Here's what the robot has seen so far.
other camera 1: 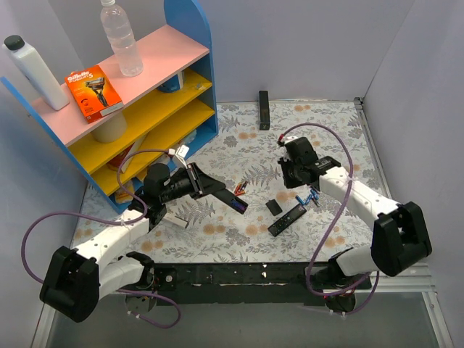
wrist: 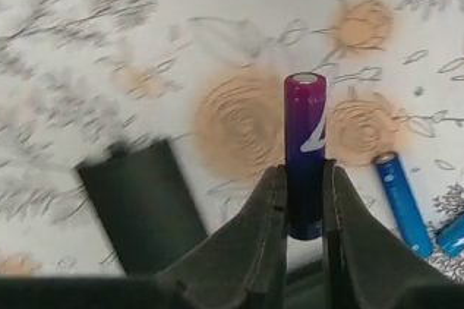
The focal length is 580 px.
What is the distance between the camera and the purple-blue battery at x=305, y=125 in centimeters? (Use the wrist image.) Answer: 13.5 centimeters.
